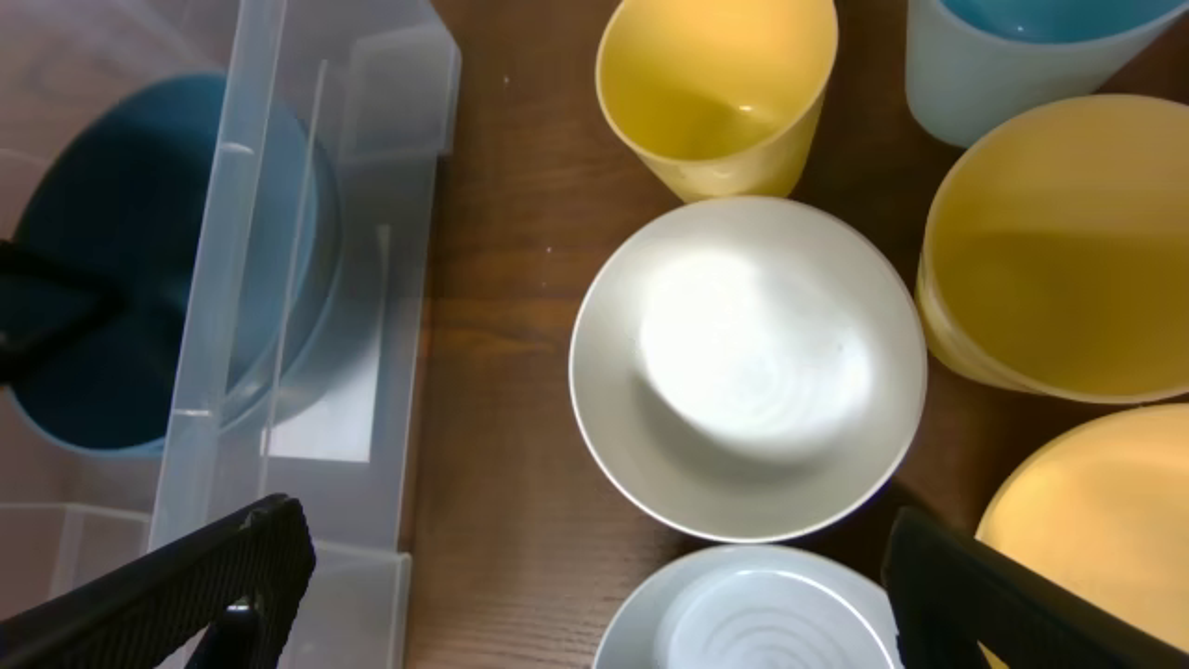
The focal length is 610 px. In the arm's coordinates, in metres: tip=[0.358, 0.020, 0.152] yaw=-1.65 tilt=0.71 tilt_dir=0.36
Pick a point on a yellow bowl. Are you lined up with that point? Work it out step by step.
Yellow bowl: pixel (1087, 511)
Spot straight below the gripper: (717, 497)
Gap right in the image ≈ 0.121 m
Gap up in the image ≈ -0.002 m
Image right, in the arm's axes = (cos(yaw), sin(yaw)) = (cos(-1.65), sin(-1.65)) = (-0.079, -0.997)
Image up, in the arm's axes = (-sin(yaw), cos(yaw)) = (0.997, -0.079)
Move = gap right · image right + gap up · image up = 0.121 · (-0.079, -0.997) + (-0.002) · (0.997, -0.079) = (-0.012, -0.120) m
Goal = tip + move = (0.358, 0.020) + (-0.012, -0.120) = (0.346, -0.100) m
Length of the move = √((-0.012)² + (-0.120)²) = 0.121 m
Lined up (within 0.02 m)? 0.121 ≥ 0.02, so no
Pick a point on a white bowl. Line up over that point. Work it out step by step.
White bowl: pixel (749, 344)
Spot straight below the gripper: (717, 497)
Gap right in the image ≈ 0.013 m
Gap up in the image ≈ 0.060 m
Image right, in the arm's axes = (cos(yaw), sin(yaw)) = (cos(-1.65), sin(-1.65)) = (-0.079, -0.997)
Image up, in the arm's axes = (-sin(yaw), cos(yaw)) = (0.997, -0.079)
Move = gap right · image right + gap up · image up = 0.013 · (-0.079, -0.997) + 0.060 · (0.997, -0.079) = (0.059, -0.018) m
Goal = tip + move = (0.358, 0.020) + (0.059, -0.018) = (0.417, 0.002) m
Length of the move = √(0.059² + (-0.018)²) = 0.062 m
Lined up before the move (within 0.02 m)? 0.062 ≥ 0.02, so no
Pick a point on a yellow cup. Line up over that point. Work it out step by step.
Yellow cup: pixel (1054, 257)
Spot straight below the gripper: (717, 497)
Gap right in the image ≈ 0.118 m
Gap up in the image ≈ 0.084 m
Image right, in the arm's axes = (cos(yaw), sin(yaw)) = (cos(-1.65), sin(-1.65)) = (-0.079, -0.997)
Image up, in the arm's axes = (-sin(yaw), cos(yaw)) = (0.997, -0.079)
Move = gap right · image right + gap up · image up = 0.118 · (-0.079, -0.997) + 0.084 · (0.997, -0.079) = (0.074, -0.124) m
Goal = tip + move = (0.358, 0.020) + (0.074, -0.124) = (0.432, -0.104) m
Length of the move = √(0.074² + (-0.124)²) = 0.144 m
Lined up before the move (within 0.02 m)? 0.144 ≥ 0.02, so no
